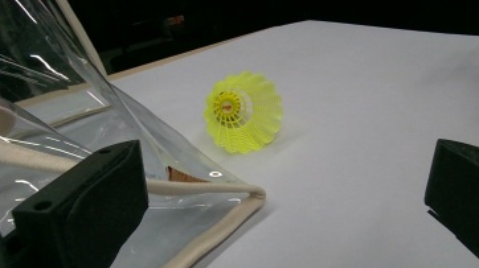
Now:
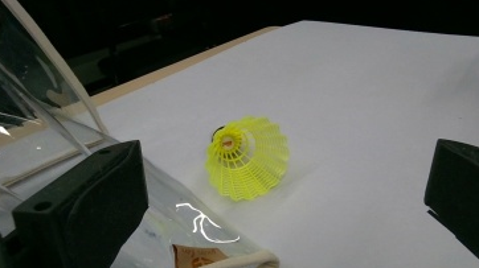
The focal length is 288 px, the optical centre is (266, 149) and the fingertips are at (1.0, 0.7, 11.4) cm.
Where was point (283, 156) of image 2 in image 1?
[277, 115]
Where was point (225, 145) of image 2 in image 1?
[224, 109]
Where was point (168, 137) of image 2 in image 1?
[175, 105]
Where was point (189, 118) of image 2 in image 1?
[195, 91]
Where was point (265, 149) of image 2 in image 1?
[261, 112]
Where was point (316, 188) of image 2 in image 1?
[307, 146]
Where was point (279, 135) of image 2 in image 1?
[274, 95]
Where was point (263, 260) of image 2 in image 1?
[250, 190]
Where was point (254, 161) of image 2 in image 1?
[250, 123]
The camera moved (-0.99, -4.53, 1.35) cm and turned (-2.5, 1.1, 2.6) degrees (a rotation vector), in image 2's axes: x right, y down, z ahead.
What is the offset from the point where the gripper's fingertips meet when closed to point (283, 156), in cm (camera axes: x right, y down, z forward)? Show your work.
In image 1: (277, 115)
Lens distortion: small
With the camera's turn undone = (277, 115) rotated by (2.5, -1.1, -2.6) degrees = (270, 102)
Shift in y = 102 − 156 = -54 px
Pixels from centre = 102 − 149 = -47 px
Depth = (focal length × move down − pixels from centre × move ahead) / shift = (288 × (-4.53) − (-47) × 1.35) / (-54) = (-1304.64 − (-63.45)) / (-54) = -1241.19 / (-54) = 23.0 cm
Right of the camera = (x − centre x) × depth / focal length = (283 − 266) × 23.0 / 288 = 1.4 cm
Down from the camera = (y − centre y) × depth / focal length = (156 − 149) × 23.0 / 288 = 0.6 cm
From the fingertips = (right, down, depth) − fingertips = (1.4, 0.6, 23.0) − (1.0, 0.7, 11.4) = (0.4, -0.1, 11.6) cm
Between the fingers? no
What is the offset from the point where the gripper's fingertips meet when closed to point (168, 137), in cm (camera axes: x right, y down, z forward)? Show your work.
In image 1: (175, 105)
Lens distortion: small
With the camera's turn undone = (175, 105) rotated by (2.5, -1.1, -2.6) degrees = (166, 96)
Shift in y = 96 − 137 = -41 px
Pixels from centre = 96 − 149 = -53 px
Depth = (focal length × move down − pixels from centre × move ahead) / shift = (288 × (-4.53) − (-53) × 1.35) / (-41) = (-1304.64 − (-71.55)) / (-41) = -1233.09 / (-41) = 30.1 cm
Right of the camera = (x − centre x) × depth / focal length = (168 − 266) × 30.1 / 288 = -10.2 cm
Down from the camera = (y − centre y) × depth / focal length = (137 − 149) × 30.1 / 288 = -1.3 cm
From the fingertips = (right, down, depth) − fingertips = (-10.2, -1.3, 30.1) − (1.0, 0.7, 11.4) = (-11.2, -2.0, 18.7) cm
Between the fingers? no
